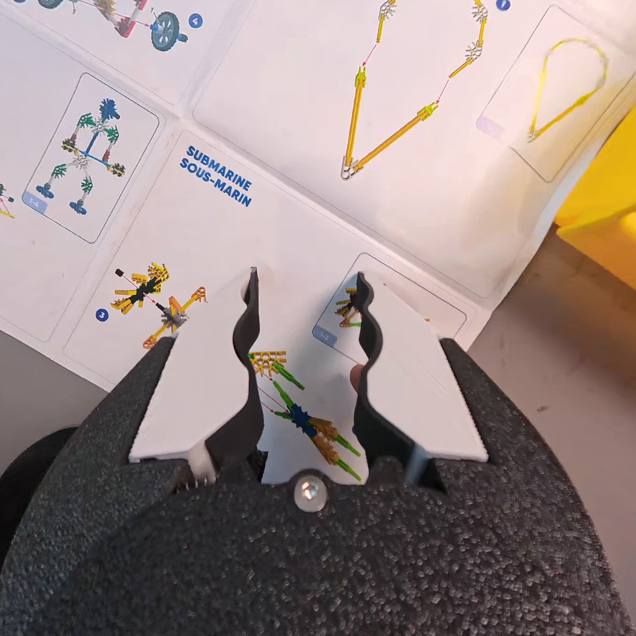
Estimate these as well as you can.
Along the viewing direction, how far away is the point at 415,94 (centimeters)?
14.3
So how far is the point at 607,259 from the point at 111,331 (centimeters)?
23.6
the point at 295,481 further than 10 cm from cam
nope
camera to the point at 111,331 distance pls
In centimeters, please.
15.6
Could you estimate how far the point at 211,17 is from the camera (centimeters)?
13.8
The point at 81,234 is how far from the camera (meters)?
0.150
